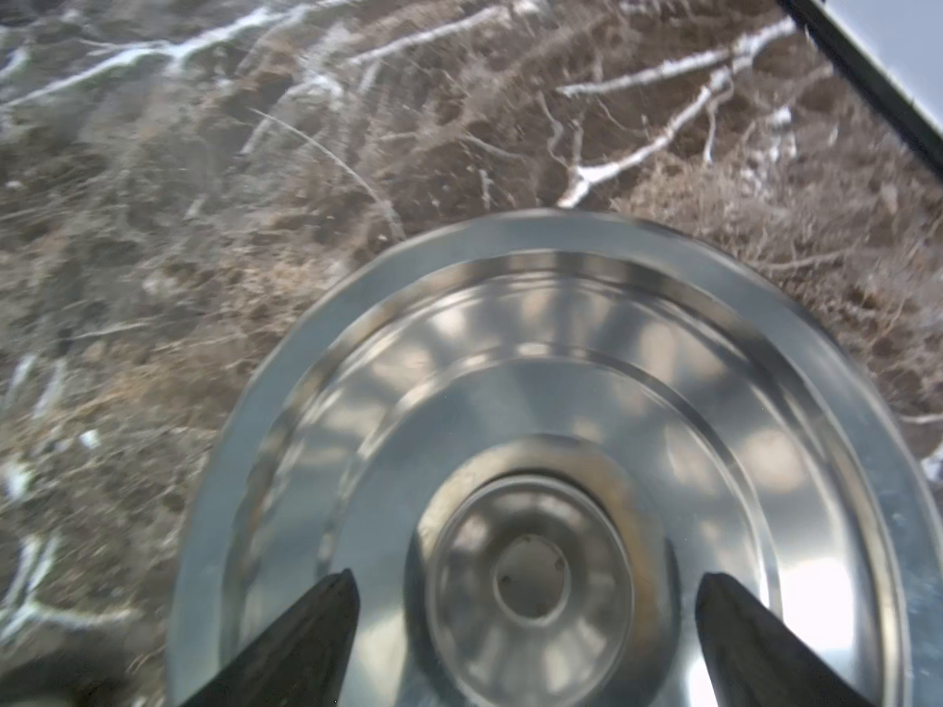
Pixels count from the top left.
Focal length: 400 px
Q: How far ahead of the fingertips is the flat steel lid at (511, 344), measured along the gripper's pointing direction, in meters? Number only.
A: 0.075
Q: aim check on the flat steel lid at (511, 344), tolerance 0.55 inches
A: No
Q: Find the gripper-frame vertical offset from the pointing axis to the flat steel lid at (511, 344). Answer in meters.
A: up 0.027
